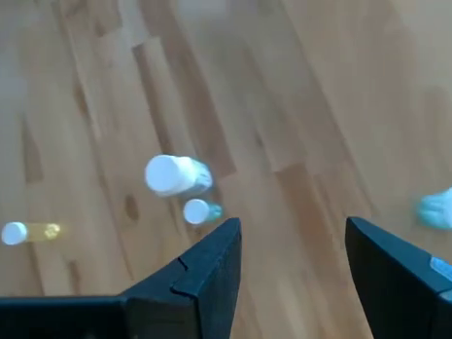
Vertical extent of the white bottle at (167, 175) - 8.3 centimeters
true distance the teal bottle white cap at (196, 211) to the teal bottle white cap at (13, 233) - 23.3 centimeters
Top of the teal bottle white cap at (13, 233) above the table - 6.1 centimeters
